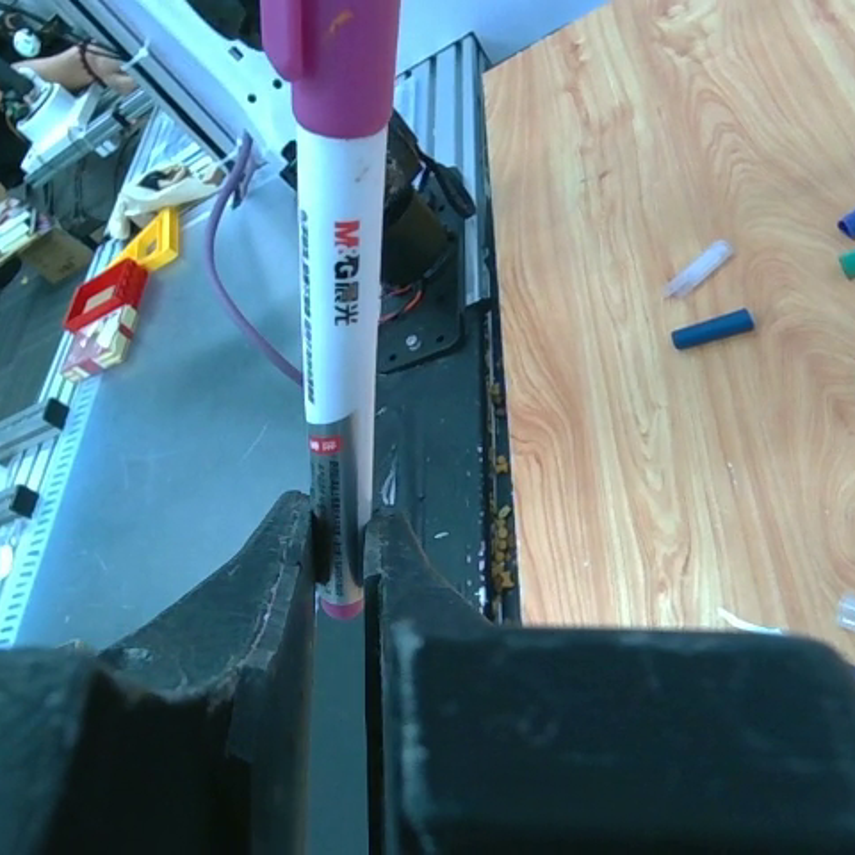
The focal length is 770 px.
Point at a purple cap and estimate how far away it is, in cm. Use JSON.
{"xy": [328, 36], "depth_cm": 7.3}
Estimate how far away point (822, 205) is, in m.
0.424
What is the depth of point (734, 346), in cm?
41.1
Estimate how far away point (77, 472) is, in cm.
76.2
